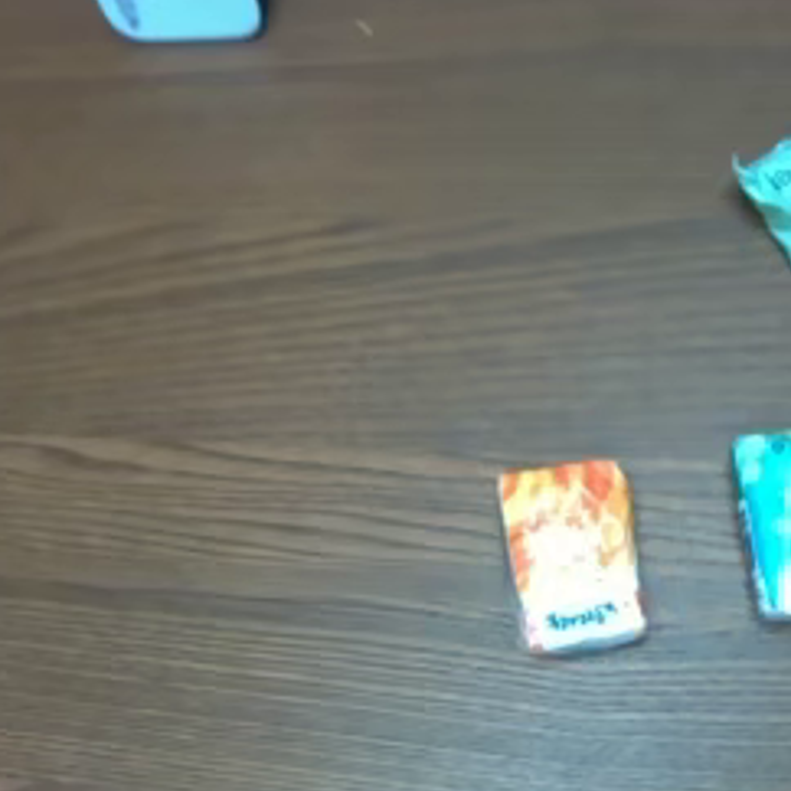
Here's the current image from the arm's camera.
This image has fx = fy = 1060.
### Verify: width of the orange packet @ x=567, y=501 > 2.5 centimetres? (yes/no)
yes

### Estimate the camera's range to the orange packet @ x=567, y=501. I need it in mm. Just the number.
440

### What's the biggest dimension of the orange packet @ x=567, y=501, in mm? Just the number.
77

